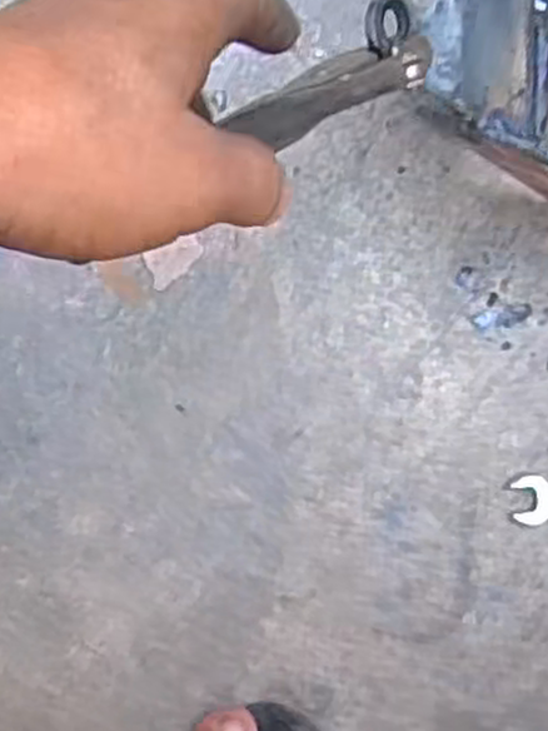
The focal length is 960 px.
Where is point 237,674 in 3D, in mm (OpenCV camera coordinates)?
(-22, 175, 545)

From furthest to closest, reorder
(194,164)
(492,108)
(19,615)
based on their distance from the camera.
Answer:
(19,615) > (492,108) > (194,164)

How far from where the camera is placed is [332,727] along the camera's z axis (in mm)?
547

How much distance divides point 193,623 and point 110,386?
142mm

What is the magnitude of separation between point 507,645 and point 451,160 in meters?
0.28

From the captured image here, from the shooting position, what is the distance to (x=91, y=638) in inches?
21.09

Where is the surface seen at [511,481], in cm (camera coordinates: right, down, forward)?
(13.4, 6.6, 56.1)

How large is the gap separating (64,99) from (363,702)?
433 mm

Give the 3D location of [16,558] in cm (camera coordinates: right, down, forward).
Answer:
(-14.5, 10.9, 53.2)

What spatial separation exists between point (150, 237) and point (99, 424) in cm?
31.9

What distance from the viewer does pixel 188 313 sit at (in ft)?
1.79

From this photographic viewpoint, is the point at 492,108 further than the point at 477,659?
No

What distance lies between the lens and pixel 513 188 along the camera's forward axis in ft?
1.86

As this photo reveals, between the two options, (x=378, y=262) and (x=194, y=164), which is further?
(x=378, y=262)

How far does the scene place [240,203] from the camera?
0.25 m

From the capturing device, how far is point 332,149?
0.56m

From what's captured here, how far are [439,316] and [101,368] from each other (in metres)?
0.20

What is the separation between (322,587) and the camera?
55.1 cm

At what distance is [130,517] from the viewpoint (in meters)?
0.54

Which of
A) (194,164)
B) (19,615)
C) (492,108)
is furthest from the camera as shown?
(19,615)

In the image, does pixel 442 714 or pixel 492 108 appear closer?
pixel 492 108

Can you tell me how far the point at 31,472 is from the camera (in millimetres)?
534

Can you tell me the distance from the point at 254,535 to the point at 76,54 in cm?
36.9
